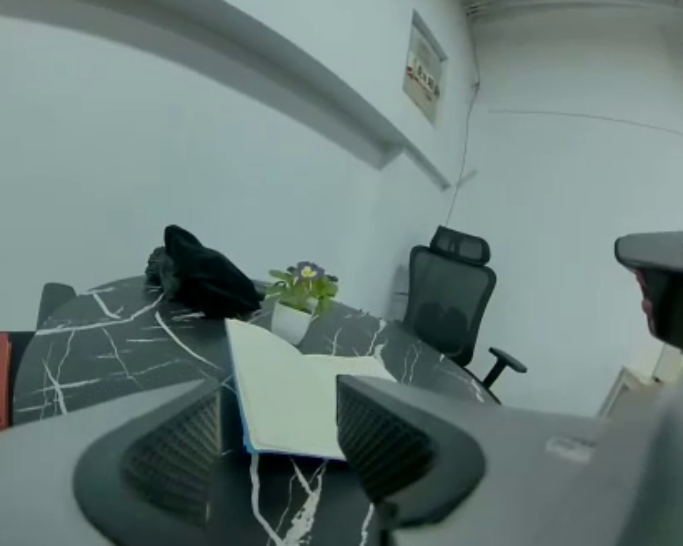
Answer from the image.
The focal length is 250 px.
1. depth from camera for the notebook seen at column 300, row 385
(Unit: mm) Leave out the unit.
273
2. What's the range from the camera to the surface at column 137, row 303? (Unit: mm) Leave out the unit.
330
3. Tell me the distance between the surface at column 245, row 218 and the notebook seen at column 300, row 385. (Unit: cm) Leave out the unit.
68.1
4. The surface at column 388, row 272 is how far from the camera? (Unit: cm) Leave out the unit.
146.1
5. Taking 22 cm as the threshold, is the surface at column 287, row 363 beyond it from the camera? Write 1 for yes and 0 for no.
1
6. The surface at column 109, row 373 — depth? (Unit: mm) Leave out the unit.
181
